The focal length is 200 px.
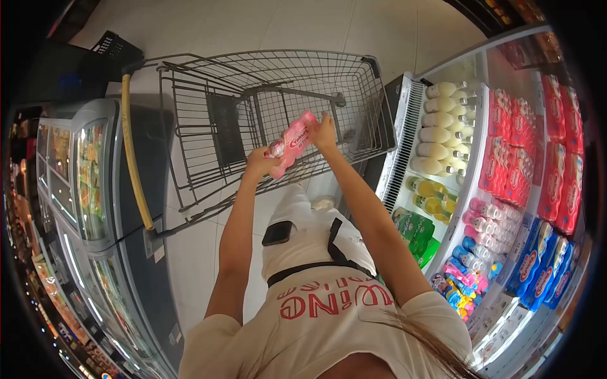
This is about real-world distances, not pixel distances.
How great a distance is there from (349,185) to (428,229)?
0.623m

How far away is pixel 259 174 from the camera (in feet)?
1.463

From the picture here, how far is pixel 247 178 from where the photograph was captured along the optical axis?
0.424 m

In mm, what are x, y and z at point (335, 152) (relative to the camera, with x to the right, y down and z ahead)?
(80, -94, 461)

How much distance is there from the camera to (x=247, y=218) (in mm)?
415

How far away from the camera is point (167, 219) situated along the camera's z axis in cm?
133.5

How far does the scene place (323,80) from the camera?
30.57 inches

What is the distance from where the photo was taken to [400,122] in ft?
2.717

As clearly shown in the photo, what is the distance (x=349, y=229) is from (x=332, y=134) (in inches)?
10.78

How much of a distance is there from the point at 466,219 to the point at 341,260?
0.570m

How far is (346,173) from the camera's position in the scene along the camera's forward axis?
0.423 meters

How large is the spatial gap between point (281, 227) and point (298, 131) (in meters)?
0.280

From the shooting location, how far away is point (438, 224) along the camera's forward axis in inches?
33.86

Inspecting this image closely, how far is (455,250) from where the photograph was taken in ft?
1.921

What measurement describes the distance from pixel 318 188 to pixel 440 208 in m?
0.787

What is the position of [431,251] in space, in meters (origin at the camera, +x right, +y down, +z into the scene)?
(0.639, 0.301, 0.777)

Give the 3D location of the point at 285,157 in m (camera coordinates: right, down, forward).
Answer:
(-0.048, -0.093, 0.543)
